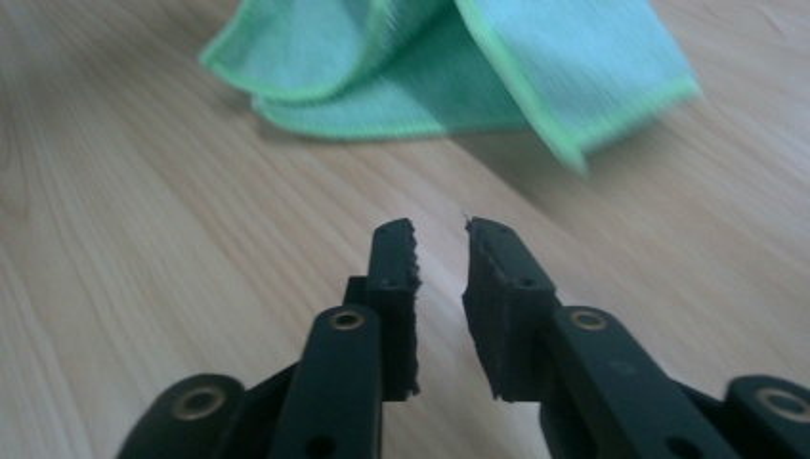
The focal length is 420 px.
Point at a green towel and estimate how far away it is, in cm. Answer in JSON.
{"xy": [373, 69], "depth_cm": 18.3}
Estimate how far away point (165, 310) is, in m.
0.15
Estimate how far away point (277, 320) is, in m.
0.14
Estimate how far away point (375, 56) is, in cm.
17.6
